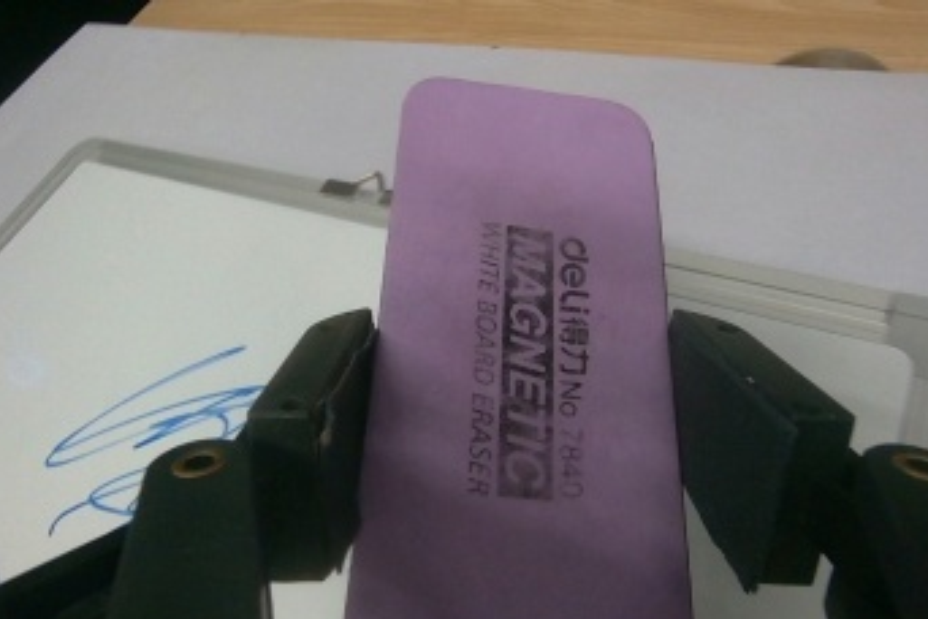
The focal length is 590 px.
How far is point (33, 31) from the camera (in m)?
0.549
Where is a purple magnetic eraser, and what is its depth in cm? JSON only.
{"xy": [519, 552], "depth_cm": 8.0}
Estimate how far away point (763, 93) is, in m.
0.238
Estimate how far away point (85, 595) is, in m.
0.061
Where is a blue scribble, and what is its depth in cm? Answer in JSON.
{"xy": [120, 427], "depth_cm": 23.6}
